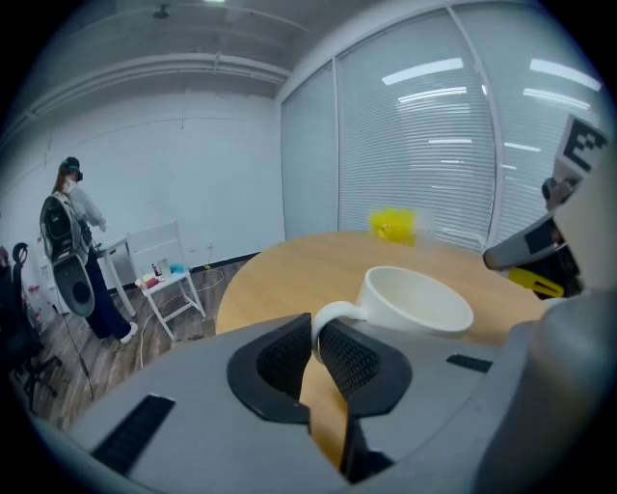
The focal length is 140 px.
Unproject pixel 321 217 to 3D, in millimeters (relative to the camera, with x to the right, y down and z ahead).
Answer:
(98, -281, 1450)

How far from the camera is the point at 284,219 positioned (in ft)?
6.946

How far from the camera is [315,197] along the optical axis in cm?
145.7

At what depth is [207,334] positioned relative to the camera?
87.1cm

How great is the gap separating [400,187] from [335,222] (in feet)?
2.086

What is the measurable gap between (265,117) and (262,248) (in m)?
2.029

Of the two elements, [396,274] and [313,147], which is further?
[313,147]

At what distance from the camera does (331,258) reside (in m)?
0.475

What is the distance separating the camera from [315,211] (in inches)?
59.12

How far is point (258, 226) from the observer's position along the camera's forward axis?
2.090 metres

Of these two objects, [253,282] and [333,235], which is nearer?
[253,282]

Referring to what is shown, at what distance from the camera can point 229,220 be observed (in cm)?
187.1

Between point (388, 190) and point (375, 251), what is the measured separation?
0.579 metres

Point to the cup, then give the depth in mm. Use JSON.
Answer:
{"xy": [416, 301], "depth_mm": 120}

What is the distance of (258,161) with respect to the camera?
5.991 ft

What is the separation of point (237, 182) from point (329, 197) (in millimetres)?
1335

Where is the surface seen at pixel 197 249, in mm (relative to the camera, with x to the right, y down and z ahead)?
(-1589, 57, 1713)

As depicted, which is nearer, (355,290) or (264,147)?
(355,290)
